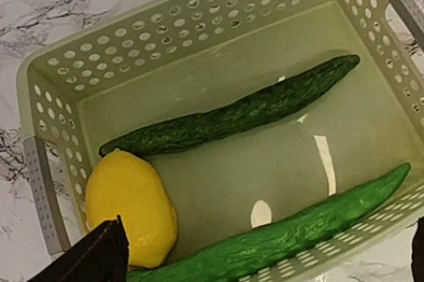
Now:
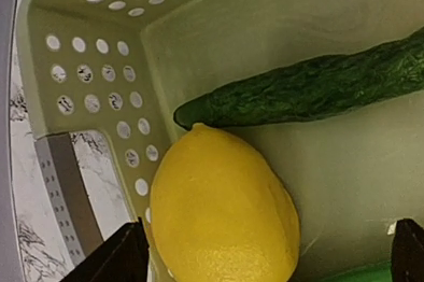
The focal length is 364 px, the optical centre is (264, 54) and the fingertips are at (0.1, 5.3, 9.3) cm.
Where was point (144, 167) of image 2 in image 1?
[80, 178]
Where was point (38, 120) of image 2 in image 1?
[29, 127]
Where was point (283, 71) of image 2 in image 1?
[167, 121]
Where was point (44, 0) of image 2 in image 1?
[37, 64]
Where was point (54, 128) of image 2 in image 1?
[38, 135]
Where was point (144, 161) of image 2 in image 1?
[79, 176]
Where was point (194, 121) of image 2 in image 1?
[114, 148]
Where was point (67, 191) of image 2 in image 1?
[43, 171]
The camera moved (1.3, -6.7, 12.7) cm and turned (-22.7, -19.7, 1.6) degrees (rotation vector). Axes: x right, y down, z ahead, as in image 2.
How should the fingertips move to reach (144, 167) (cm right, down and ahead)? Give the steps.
In image 1: (80, 178)
Lens distortion: too large to triangulate
Depth ≈ 17.0 cm
Right of the camera ≈ -6.0 cm
Down from the camera ≈ 5.7 cm
From the fingertips = (right, down, depth) − fingertips = (-6.0, 5.7, 17.0) − (0.1, 5.3, 9.3) = (-6.1, 0.4, 7.7) cm
Between the fingers? no
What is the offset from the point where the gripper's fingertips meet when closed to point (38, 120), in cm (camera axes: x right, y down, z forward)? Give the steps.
In image 1: (29, 127)
Lens distortion: too large to triangulate
Depth ≈ 12.9 cm
Right of the camera ≈ -9.4 cm
Down from the camera ≈ 2.7 cm
From the fingertips = (right, down, depth) − fingertips = (-9.4, 2.7, 12.9) − (0.1, 5.3, 9.3) = (-9.5, -2.6, 3.6) cm
Between the fingers? no
